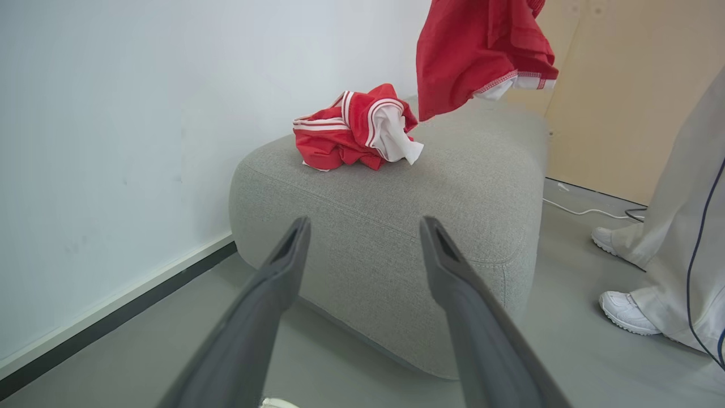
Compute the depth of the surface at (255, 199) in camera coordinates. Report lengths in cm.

48.8 cm.

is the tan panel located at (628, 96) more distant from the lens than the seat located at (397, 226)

Yes.

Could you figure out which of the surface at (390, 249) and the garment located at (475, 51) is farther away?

The surface at (390, 249).

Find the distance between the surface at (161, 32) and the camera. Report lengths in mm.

437 mm.

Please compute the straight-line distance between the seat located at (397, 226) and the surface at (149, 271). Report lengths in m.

0.539 m.

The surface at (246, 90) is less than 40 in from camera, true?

Yes.

